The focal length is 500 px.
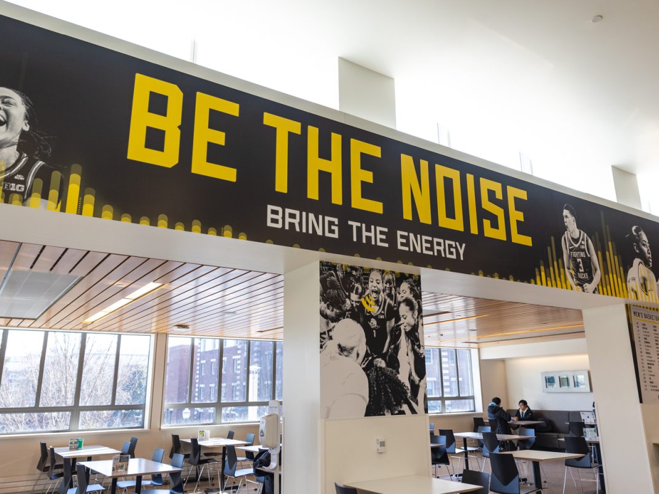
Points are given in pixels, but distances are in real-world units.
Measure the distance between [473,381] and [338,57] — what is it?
12135 mm

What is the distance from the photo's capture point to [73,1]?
3.82 meters

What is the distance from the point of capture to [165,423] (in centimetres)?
980

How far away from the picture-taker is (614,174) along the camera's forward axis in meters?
6.89

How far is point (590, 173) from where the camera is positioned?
708 centimetres

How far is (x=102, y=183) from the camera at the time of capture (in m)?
2.76

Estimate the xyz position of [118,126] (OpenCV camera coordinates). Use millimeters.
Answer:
(-1220, -696, 2874)

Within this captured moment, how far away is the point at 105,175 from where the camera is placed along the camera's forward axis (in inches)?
109

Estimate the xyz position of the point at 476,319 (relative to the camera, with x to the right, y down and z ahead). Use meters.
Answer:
(2.44, 1.21, 8.25)

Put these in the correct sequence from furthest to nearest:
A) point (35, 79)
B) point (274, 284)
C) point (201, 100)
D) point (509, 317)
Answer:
point (509, 317), point (274, 284), point (201, 100), point (35, 79)

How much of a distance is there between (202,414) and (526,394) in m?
8.93

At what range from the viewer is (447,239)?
4.35m

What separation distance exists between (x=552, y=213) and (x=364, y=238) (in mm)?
2679

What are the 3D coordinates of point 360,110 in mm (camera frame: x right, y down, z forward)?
(277, -1228, 4453)

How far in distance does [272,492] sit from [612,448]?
4.11 m

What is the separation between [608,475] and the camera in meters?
5.98

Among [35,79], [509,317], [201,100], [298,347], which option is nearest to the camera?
[35,79]

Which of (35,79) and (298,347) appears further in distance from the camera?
(298,347)

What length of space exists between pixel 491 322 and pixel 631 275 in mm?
2978

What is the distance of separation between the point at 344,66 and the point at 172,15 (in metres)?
1.51

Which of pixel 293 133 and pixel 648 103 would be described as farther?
pixel 648 103

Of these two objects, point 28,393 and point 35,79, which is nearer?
point 35,79

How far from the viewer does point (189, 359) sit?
1040 cm
